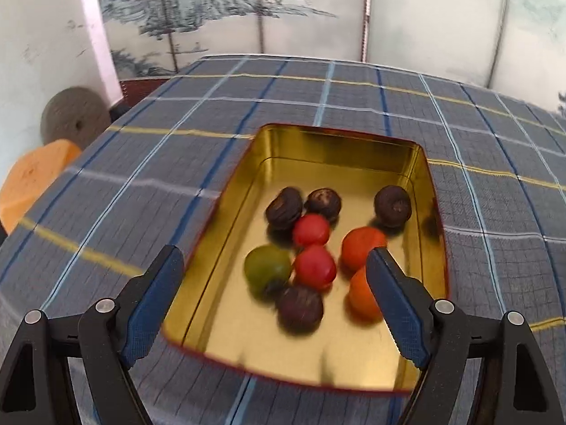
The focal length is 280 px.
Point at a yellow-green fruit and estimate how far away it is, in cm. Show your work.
Pixel: (268, 268)
Opposite edges: (245, 276), (291, 264)
Apparent size = √((291 - 245)² + (276 - 264)²) = 48 px
True size ≈ 3.4 cm
Depth = focal length · true size / apparent size = 280 · 3.4 / 48 = 19.8 cm
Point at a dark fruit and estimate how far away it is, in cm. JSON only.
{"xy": [300, 309], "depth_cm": 16.8}
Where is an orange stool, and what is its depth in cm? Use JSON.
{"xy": [38, 168], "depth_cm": 61.3}
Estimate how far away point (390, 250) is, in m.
0.225
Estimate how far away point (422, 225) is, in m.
0.223
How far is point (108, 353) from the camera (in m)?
0.050
